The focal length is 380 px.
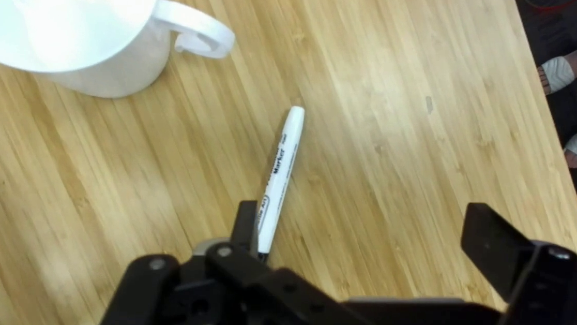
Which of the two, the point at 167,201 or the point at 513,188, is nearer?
the point at 167,201

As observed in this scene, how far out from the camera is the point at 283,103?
8.89 inches

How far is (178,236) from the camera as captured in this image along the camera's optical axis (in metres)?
0.213

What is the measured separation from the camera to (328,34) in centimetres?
23.1

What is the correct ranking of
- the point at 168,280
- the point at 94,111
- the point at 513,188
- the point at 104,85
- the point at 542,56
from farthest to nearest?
1. the point at 542,56
2. the point at 513,188
3. the point at 94,111
4. the point at 104,85
5. the point at 168,280

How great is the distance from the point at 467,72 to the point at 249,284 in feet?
0.732

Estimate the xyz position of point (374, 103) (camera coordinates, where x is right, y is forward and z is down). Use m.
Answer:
(0.054, 0.238, -0.037)

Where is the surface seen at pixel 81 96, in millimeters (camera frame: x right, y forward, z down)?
(-109, 201, -35)

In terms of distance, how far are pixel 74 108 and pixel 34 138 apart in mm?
24

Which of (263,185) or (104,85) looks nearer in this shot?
(104,85)

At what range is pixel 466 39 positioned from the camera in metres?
0.251

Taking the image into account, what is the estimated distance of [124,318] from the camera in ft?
0.285

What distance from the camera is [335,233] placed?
23.4cm

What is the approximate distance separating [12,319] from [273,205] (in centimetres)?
14.6

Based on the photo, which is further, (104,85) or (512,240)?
(104,85)

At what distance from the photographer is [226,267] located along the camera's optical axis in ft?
0.351

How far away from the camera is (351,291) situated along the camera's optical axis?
0.237m

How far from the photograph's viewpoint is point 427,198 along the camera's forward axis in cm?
24.7

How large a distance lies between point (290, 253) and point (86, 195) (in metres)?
0.118

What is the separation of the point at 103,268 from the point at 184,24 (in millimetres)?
139

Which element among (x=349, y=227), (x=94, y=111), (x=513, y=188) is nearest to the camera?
(x=94, y=111)

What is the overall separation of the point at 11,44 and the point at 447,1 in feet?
0.784

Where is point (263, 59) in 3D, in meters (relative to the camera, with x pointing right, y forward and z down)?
(-0.015, 0.223, -0.060)
